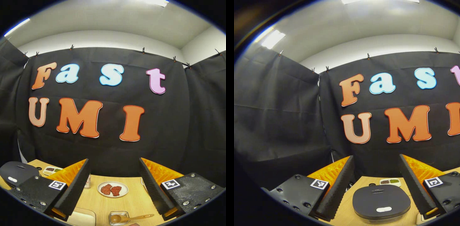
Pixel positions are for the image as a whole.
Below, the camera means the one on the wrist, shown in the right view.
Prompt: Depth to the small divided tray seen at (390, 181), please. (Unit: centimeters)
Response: Around 53.1cm

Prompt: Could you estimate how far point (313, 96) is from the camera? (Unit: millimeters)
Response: Around 1146mm

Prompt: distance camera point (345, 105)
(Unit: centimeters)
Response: Around 104.5cm

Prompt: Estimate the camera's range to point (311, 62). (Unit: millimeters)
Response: Around 1937mm

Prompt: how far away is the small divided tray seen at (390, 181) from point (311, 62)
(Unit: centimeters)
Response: Around 260.9cm

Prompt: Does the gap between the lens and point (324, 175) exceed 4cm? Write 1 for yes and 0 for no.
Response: 1

